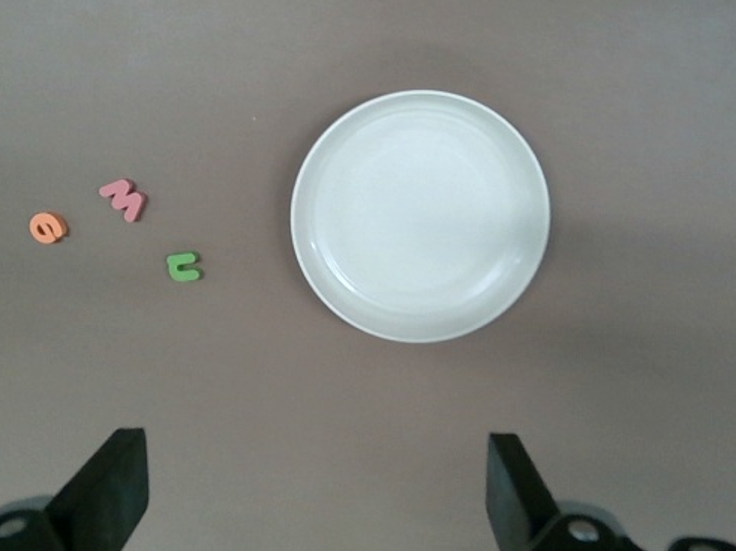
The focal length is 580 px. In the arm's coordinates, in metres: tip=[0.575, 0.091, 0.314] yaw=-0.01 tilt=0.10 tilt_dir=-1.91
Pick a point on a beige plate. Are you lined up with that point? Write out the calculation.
Beige plate: pixel (418, 217)
Spot straight below the gripper: (355, 227)
Error right in the image ≈ 0.051 m
Error up in the image ≈ 0.008 m
Image right, in the arm's axes = (cos(yaw), sin(yaw)) = (cos(-0.01), sin(-0.01)) = (1.000, -0.010)
Image up, in the arm's axes = (-sin(yaw), cos(yaw)) = (0.010, 1.000)
Move = error right × image right + error up × image up = 0.051 × (1.000, -0.010) + 0.008 × (0.010, 1.000) = (0.051, 0.007) m
New position = tip + move = (0.575, 0.091) + (0.051, 0.007) = (0.626, 0.098) m
Distance to move = √(0.051² + 0.007²) = 0.051 m
Lined up (within 0.02 m)? 0.051 ≥ 0.02, so no
